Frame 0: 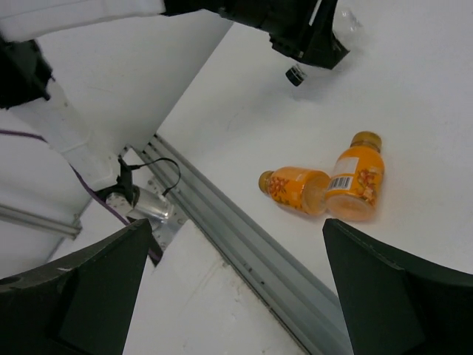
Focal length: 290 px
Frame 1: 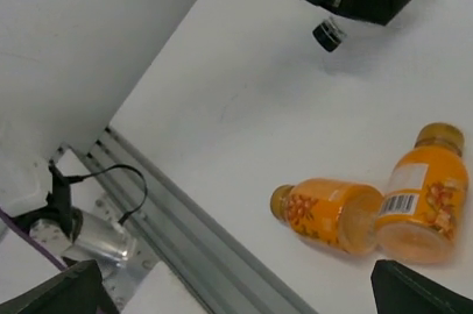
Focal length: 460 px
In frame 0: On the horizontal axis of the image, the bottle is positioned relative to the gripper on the right.
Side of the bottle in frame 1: right.
